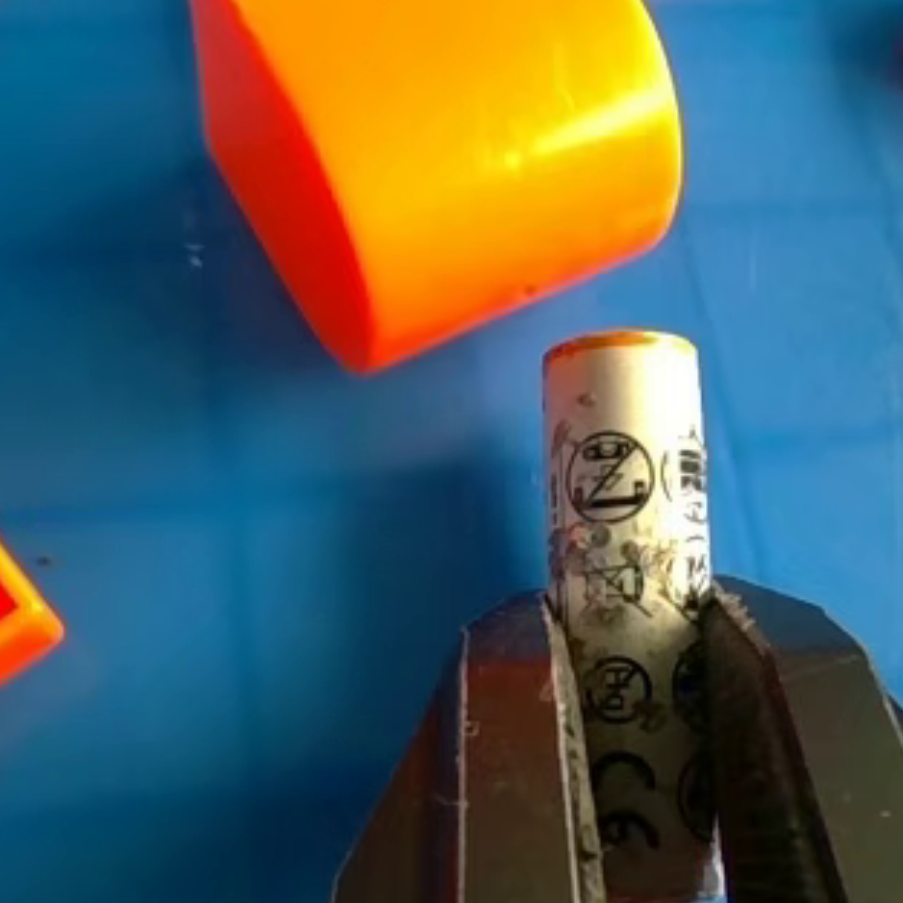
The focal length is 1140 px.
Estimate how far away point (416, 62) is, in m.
0.096
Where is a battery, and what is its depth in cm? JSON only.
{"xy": [624, 552], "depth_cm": 9.3}
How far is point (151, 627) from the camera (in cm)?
11.2
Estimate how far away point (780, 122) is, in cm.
14.4
